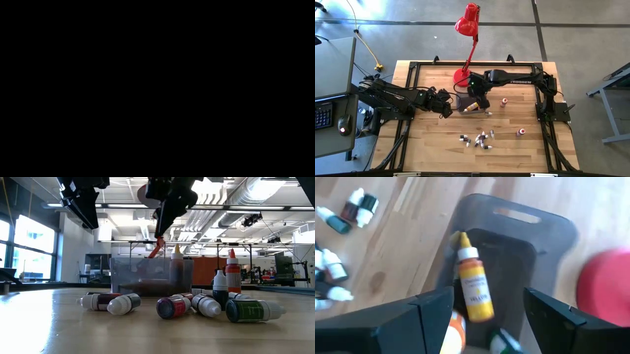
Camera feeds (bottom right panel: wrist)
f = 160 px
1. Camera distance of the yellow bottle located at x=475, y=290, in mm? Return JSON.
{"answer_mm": 204}
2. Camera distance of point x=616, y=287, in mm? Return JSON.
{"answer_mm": 233}
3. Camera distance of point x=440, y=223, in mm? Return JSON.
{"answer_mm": 248}
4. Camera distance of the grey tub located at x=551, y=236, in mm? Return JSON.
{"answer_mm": 262}
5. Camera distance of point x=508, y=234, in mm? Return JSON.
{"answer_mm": 255}
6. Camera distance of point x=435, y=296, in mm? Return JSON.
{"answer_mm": 83}
